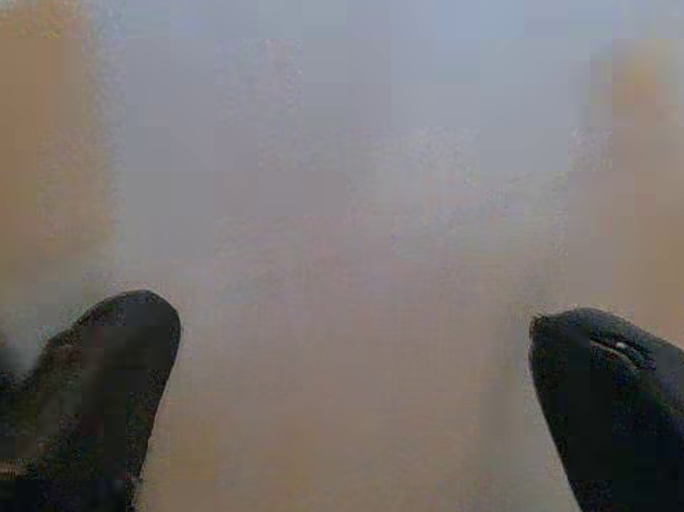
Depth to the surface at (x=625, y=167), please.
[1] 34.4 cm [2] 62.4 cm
[1] 34.4 cm

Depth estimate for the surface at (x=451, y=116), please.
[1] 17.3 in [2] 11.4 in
[2] 11.4 in

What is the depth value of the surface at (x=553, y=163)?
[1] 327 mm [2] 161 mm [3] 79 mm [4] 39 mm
[1] 327 mm

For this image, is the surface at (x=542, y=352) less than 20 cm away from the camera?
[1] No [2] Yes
[2] Yes

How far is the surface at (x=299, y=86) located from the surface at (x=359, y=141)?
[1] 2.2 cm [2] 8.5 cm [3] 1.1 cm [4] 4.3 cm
[4] 4.3 cm

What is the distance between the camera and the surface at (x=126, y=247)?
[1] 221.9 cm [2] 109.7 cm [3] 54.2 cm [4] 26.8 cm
[4] 26.8 cm

